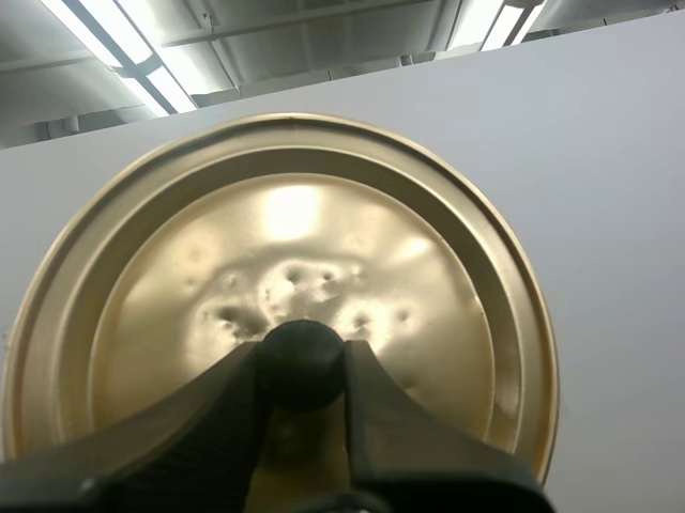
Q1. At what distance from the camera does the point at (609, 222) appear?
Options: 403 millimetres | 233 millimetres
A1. 403 millimetres

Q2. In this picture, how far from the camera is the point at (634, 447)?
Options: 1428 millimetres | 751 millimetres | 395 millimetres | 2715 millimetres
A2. 395 millimetres

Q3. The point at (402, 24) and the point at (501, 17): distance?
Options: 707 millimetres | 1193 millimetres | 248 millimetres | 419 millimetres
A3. 419 millimetres

